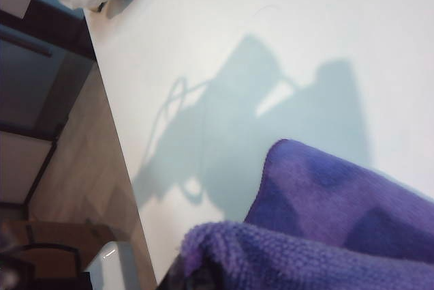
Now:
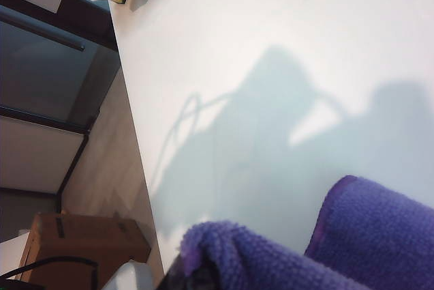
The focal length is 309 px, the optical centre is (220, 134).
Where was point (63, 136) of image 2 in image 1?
[29, 144]
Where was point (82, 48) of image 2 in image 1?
[50, 54]
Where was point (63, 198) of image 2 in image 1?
[30, 208]
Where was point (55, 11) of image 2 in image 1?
[22, 17]
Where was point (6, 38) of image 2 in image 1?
out of view
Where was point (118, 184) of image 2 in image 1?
[90, 191]
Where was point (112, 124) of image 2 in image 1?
[81, 130]
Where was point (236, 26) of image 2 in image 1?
[203, 34]
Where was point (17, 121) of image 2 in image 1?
out of view
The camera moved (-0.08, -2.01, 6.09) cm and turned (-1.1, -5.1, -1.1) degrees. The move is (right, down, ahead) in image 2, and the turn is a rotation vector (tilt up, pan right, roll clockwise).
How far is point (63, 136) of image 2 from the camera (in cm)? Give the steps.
Match in image 1: (29, 144)
Lens distortion: small
Without the rotation = (29, 144) rotated by (1.1, 5.1, 1.1) degrees = (65, 134)
Disparity in x = 65 - 63 = 2 px, too small to triangulate
Estimated depth ≈ 340.5 cm
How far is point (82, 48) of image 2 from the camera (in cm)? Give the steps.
Match in image 1: (50, 54)
Lens distortion: small
Without the rotation = (50, 54) rotated by (1.1, 5.1, 1.1) degrees = (85, 48)
Disparity in x = 85 - 82 = 3 px, too small to triangulate
Estimated depth ≈ 287.9 cm
